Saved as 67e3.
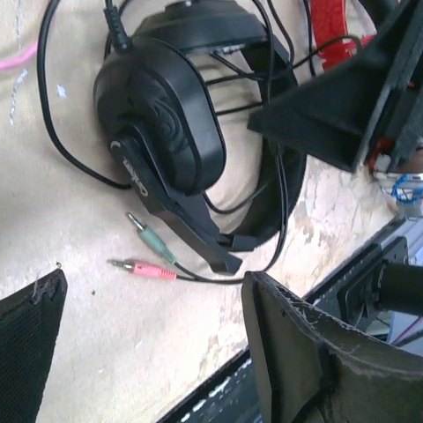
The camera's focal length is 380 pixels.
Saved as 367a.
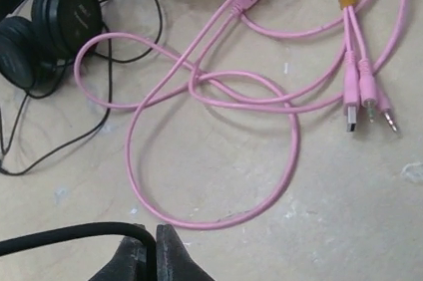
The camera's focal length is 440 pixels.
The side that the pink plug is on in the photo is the right.
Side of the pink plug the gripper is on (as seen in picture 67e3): right
